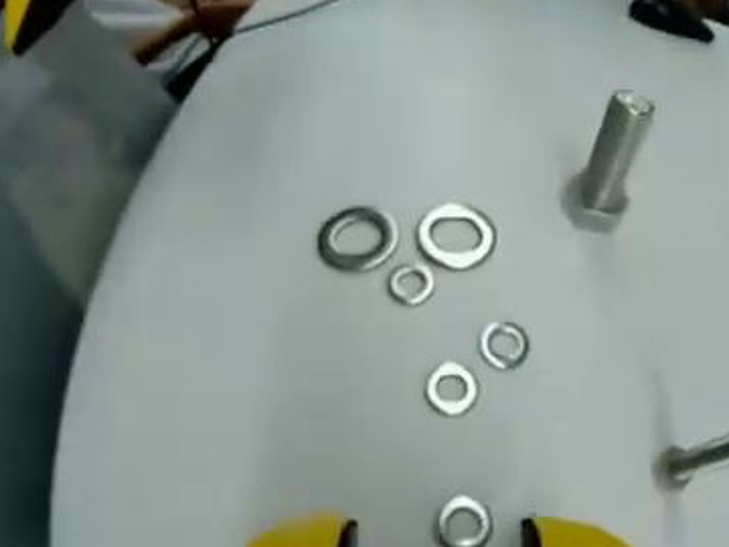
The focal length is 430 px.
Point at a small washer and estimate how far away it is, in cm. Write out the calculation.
Position in the image: (450, 371)
Opposite edges: (433, 372), (469, 408)
Size in pixels = √((469 − 433)² + (408 − 372)²) = 51 px
Real size ≈ 1.8 cm
Depth = focal length × real size ÷ size in pixels = 430 × 1.8 ÷ 51 = 15.2 cm
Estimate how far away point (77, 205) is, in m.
0.201
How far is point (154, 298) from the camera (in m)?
0.173
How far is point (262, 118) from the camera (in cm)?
23.1
